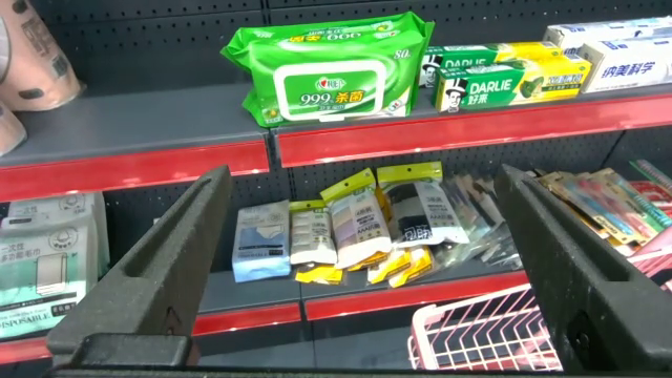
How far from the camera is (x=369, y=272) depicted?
28.76 inches

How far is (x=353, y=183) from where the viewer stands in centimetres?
82.7

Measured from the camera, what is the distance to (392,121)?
0.417 metres

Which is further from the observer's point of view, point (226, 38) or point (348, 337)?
point (348, 337)

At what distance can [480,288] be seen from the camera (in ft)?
2.473

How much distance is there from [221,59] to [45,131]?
0.263 metres

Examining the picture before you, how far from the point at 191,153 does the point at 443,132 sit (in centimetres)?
30.2

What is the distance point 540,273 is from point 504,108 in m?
0.387

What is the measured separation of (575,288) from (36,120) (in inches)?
23.21

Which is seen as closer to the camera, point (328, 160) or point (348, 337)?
point (328, 160)

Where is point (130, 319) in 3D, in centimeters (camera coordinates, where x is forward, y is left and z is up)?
(6.9, 4.1, -2.6)

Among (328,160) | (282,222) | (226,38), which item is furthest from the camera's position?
(282,222)

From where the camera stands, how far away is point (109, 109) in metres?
0.461

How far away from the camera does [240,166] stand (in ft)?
1.355

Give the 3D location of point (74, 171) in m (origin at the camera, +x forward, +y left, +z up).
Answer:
(0.393, 0.299, 0.021)

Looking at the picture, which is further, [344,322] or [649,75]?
[344,322]

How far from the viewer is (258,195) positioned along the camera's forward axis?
2.788ft

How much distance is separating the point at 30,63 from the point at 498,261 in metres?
0.857

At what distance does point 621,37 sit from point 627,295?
580mm

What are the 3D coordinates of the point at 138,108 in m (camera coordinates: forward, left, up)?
(0.461, 0.265, 0.108)

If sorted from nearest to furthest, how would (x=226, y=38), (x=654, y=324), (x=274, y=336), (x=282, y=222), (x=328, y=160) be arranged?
1. (x=654, y=324)
2. (x=328, y=160)
3. (x=226, y=38)
4. (x=282, y=222)
5. (x=274, y=336)

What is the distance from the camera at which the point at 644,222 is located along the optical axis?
2.865ft

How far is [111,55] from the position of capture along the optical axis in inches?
23.16
